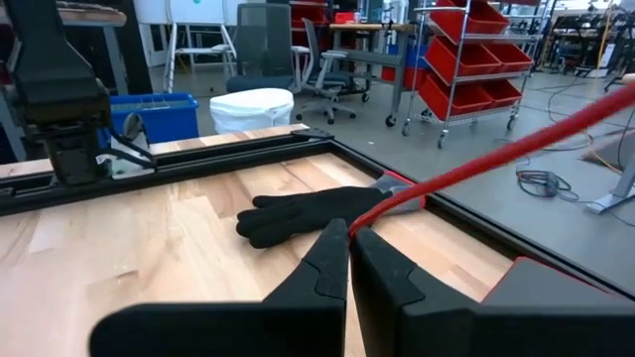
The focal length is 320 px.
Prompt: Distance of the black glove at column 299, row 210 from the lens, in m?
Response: 0.358 m.

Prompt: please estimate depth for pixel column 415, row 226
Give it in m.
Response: 0.364 m.

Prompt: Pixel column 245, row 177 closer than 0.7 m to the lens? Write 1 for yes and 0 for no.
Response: 1

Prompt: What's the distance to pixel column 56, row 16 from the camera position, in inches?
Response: 13.2 in.

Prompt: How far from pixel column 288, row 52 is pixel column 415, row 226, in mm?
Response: 2647 mm.

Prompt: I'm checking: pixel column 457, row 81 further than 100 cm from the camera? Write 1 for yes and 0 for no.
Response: 1

